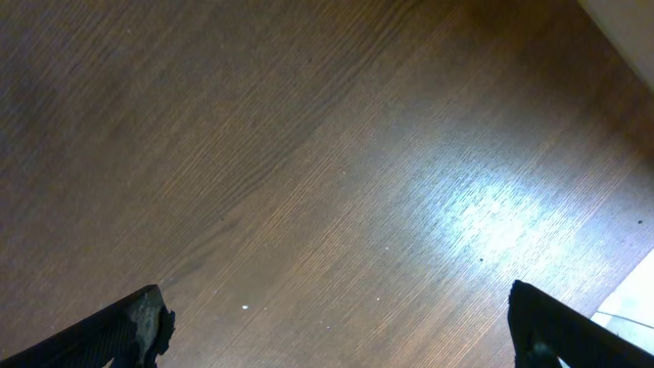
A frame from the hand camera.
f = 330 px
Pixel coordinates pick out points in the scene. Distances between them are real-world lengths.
| straight-line distance pixel [199, 52] to pixel [553, 145] | 353 mm |
| distance camera to pixel [592, 46] | 325 mm |
| camera-to-pixel [52, 166] distance | 283 mm |
| sensor-to-pixel [553, 145] distance | 336 mm |
| pixel [564, 65] distance from viewpoint | 325 mm |
| camera range to pixel [395, 218] | 328 mm |
| pixel [300, 243] camera distance | 320 mm |
